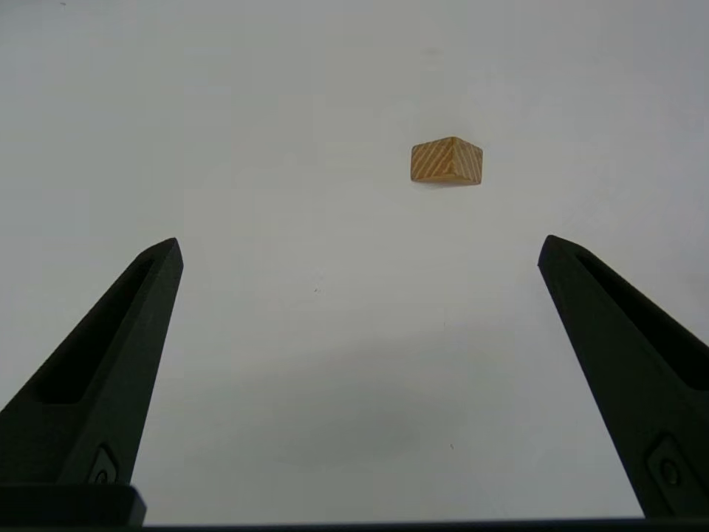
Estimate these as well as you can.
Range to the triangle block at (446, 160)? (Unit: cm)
About 31.7 cm from the camera.
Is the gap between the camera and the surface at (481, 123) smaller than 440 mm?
yes
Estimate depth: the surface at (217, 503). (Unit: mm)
It's roughly 322 mm from the lens.
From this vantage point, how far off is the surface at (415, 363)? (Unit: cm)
That's 32.6 cm.
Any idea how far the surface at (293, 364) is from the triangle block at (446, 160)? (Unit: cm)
Just about 17.2 cm.
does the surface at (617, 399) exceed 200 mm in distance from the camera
no
